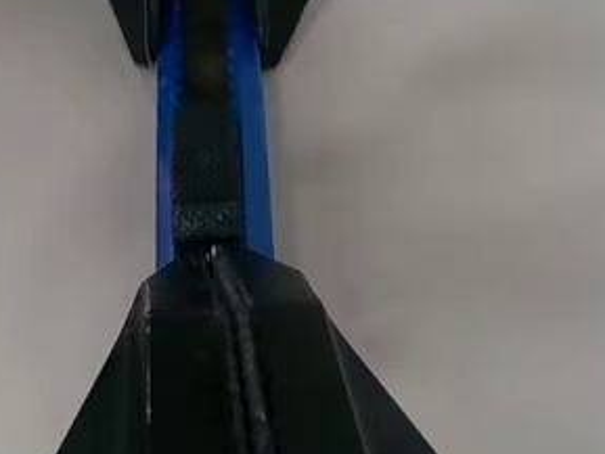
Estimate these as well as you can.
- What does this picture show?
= A blurry close-up shows a blue object with a black strip along its middle, between dark gripper jaws, over a plain pale surface.
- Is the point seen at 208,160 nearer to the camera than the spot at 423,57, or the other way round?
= point seen at 208,160
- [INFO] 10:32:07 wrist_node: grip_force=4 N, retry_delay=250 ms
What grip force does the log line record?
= 4 N
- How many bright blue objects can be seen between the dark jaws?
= Just one.
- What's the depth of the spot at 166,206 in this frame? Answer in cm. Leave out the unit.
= 10.4
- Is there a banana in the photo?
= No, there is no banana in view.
